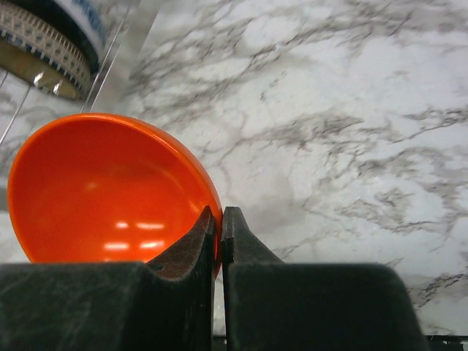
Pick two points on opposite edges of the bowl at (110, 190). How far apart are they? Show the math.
Actual span ≈ 10.2 cm
Opposite edges: (8, 188), (214, 186)
Span in pixels = √((214 - 8)² + (188 - 186)²) = 206 px
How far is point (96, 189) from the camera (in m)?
0.172
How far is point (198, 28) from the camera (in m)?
0.363
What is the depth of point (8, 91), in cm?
39.8
